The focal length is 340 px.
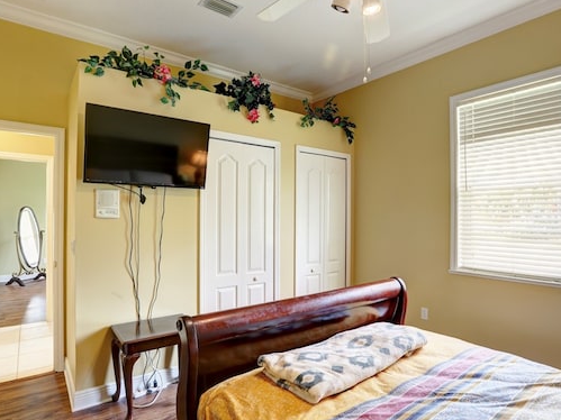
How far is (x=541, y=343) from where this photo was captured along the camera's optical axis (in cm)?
260

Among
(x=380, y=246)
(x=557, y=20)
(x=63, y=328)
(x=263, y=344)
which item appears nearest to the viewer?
(x=263, y=344)

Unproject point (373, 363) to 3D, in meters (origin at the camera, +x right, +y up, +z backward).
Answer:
(0.40, -0.66, -1.47)

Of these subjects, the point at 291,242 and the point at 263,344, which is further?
the point at 291,242

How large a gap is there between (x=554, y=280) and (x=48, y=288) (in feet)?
17.1

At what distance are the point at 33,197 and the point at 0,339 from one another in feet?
14.2

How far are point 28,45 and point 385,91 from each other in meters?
3.30

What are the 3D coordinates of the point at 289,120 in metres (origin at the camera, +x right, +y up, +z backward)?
(0.09, 0.92, -3.55)

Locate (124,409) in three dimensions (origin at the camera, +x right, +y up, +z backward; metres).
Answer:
(-1.11, -1.41, -2.44)

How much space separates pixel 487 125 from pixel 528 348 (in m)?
1.84

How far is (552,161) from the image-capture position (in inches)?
101

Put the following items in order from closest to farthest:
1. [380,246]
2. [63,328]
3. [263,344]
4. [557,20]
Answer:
[263,344]
[557,20]
[63,328]
[380,246]

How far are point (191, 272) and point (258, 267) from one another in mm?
671

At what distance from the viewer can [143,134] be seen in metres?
2.60

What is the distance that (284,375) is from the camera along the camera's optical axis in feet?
4.42

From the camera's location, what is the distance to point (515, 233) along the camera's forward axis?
2772 millimetres

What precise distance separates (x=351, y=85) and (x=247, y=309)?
3.32 metres

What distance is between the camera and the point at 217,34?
3107mm

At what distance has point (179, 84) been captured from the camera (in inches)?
112

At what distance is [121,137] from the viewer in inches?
98.7

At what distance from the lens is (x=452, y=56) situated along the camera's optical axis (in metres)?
3.15

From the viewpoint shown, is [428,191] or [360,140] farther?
[360,140]
